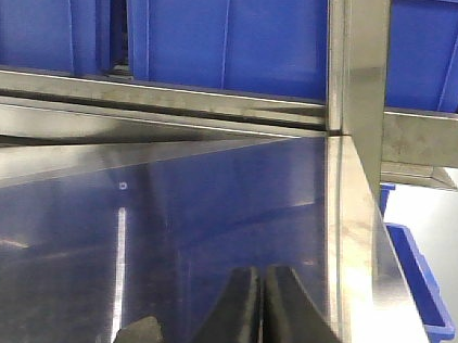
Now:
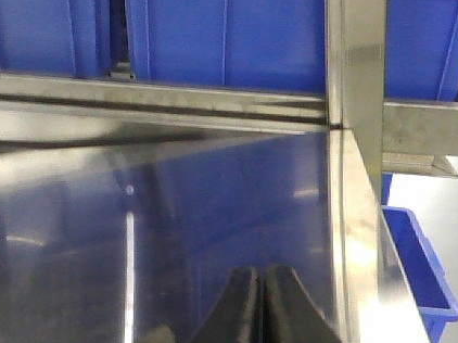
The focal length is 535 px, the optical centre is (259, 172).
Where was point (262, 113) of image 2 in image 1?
[260, 117]
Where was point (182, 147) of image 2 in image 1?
[178, 147]
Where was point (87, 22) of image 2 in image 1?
[87, 20]
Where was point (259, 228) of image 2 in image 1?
[254, 227]
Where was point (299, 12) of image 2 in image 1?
[300, 17]
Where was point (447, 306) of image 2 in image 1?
[442, 324]
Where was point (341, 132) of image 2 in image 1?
[340, 138]
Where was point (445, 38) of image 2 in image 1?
[446, 49]
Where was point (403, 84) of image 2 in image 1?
[403, 94]
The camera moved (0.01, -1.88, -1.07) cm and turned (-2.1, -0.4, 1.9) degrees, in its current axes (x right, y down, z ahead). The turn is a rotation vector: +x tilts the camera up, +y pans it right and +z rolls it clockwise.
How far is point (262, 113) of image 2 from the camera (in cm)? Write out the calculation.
Same point in image 1: (260, 117)
Lens distortion: small
Corrected for the turn = (260, 117) rotated by (2.1, 0.4, -1.9) degrees = (262, 97)
Parallax in y = 97 - 113 = -16 px
Pixels from centre = 97 - 172 = -75 px
Depth = (focal length * move down - pixels from centre * move ahead) / parallax = (535 * (-1.88) - (-75) * (-1.07)) / (-16) = (-1005.8 - 80.25) / (-16) = -1086.05 / (-16) = 67.9 cm
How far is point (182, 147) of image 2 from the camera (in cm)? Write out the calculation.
Same point in image 1: (178, 147)
Lens distortion: small
Corrected for the turn = (178, 147) rotated by (2.1, 0.4, -1.9) degrees = (181, 130)
Parallax in y = 130 - 147 = -17 px
Pixels from centre = 130 - 172 = -42 px
Depth = (focal length * move down - pixels from centre * move ahead) / parallax = (535 * (-1.88) - (-42) * (-1.07)) / (-17) = (-1005.8 - 44.94) / (-17) = -1050.74 / (-17) = 61.8 cm
